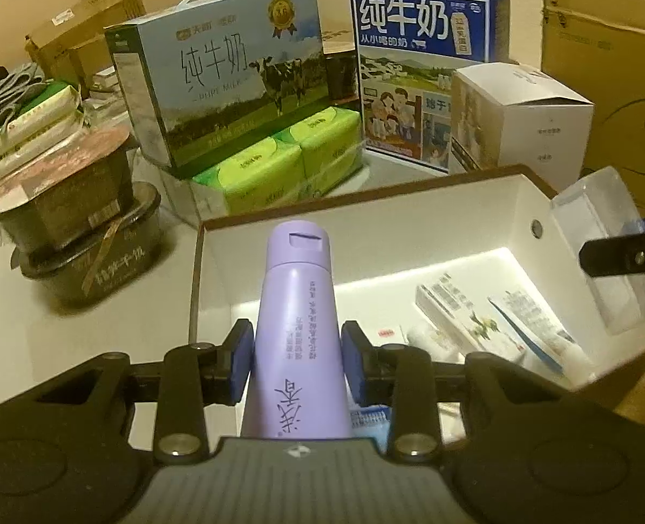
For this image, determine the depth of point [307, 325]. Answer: Estimated at 142 mm.
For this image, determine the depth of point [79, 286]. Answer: Estimated at 426 mm.
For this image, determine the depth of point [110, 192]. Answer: Estimated at 422 mm.
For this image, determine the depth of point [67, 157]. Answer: Estimated at 404 mm.
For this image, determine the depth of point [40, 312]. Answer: Estimated at 444 mm.
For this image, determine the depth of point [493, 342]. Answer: Estimated at 340 mm.
